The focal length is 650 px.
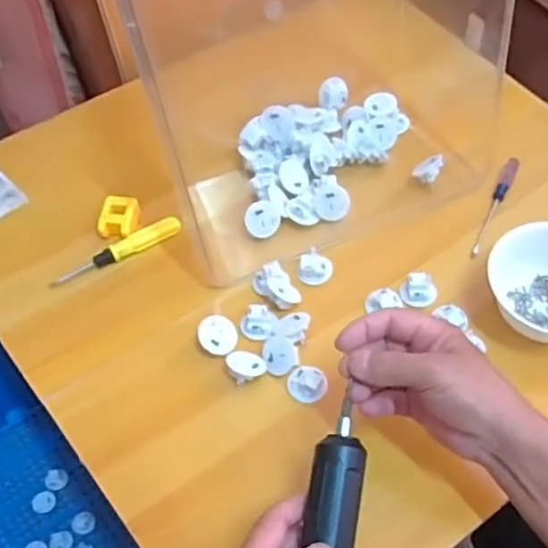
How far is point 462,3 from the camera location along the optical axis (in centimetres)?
91.0

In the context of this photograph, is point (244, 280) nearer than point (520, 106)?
Yes

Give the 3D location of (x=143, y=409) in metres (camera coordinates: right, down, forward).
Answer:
(-0.104, 0.111, 0.528)

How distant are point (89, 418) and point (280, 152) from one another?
32.0 cm

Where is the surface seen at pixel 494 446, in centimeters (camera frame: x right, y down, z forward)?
(14.5, 11.3, 40.2)

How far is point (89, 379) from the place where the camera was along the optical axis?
54.8 cm

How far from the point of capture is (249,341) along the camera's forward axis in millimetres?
560

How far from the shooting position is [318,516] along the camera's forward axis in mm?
404

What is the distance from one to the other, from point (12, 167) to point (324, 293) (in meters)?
0.348

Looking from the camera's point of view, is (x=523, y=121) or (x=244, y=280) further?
(x=523, y=121)

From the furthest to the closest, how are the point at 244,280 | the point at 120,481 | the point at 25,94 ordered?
the point at 25,94, the point at 244,280, the point at 120,481

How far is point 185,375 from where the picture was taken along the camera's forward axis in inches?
21.51

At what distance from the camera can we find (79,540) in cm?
93.6

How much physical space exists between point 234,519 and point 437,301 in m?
0.261

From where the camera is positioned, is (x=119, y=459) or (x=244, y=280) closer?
(x=119, y=459)

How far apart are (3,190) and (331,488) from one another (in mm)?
470

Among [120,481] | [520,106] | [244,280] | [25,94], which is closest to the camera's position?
[120,481]

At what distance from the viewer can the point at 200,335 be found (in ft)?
1.819

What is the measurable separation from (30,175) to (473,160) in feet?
1.451

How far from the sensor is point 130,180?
69.8 cm

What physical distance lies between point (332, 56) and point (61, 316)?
0.427m

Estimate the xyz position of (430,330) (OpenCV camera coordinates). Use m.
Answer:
(0.111, 0.040, 0.453)

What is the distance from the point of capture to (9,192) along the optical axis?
2.297 ft
